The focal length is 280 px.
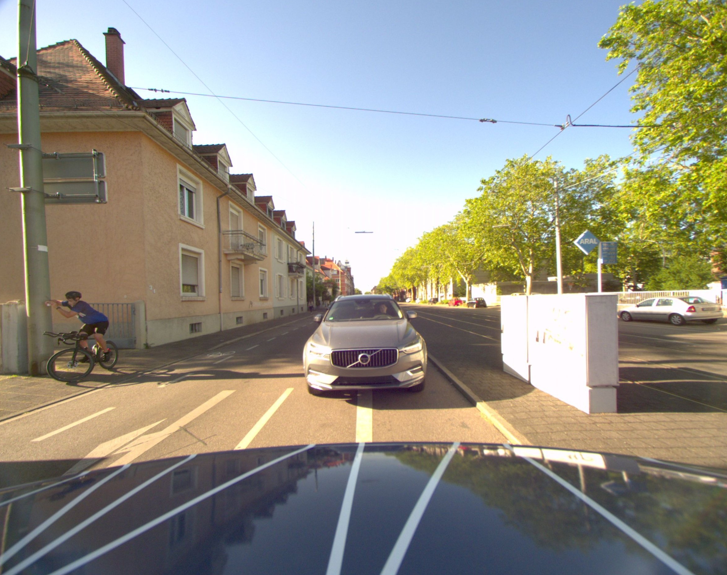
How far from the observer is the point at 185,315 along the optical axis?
36.8ft

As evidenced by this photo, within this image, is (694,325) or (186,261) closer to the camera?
(186,261)

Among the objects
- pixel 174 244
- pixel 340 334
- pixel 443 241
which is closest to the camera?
pixel 340 334

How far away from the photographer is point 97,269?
922cm

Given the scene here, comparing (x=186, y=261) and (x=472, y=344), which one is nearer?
(x=472, y=344)

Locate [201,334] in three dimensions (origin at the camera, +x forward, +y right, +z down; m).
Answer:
(12.24, -7.14, 2.10)

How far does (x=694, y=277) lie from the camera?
20.3 metres

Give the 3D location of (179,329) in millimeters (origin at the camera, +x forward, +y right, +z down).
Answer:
(10787, -7144, 1665)

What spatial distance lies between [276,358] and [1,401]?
16.8 ft

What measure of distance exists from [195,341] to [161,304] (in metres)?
2.15

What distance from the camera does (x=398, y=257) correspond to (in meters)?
80.0

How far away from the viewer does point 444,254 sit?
156 feet

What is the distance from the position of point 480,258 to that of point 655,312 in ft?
86.4

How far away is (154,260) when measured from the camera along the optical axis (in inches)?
385

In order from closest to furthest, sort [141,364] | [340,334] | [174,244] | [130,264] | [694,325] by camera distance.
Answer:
[340,334], [141,364], [130,264], [174,244], [694,325]

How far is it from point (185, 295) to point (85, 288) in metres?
3.03

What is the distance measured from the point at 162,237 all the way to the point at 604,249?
30.9 metres

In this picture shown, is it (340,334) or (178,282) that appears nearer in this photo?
(340,334)

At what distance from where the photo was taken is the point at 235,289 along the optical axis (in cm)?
1623

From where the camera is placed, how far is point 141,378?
645 cm

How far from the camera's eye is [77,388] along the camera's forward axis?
5.57 meters

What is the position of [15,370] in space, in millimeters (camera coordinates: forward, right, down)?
(5705, -7220, 1726)

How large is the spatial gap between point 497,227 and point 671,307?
43.9 feet
